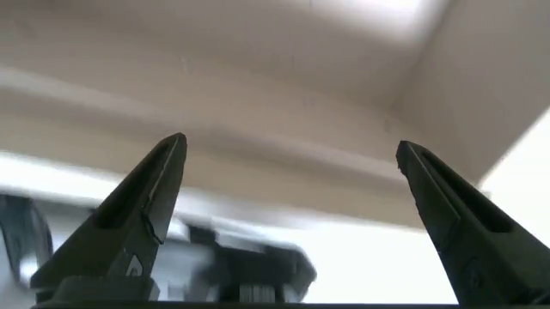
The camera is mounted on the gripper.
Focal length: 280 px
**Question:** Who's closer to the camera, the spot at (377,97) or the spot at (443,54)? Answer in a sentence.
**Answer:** That's the spot at (443,54).

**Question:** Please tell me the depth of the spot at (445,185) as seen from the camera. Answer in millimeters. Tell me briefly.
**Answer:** Depth: 105 millimeters.

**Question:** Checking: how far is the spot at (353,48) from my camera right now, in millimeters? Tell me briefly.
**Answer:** 272 millimeters or so.

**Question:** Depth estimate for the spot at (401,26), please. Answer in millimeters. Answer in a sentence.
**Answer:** The camera is 260 millimeters from the spot at (401,26).

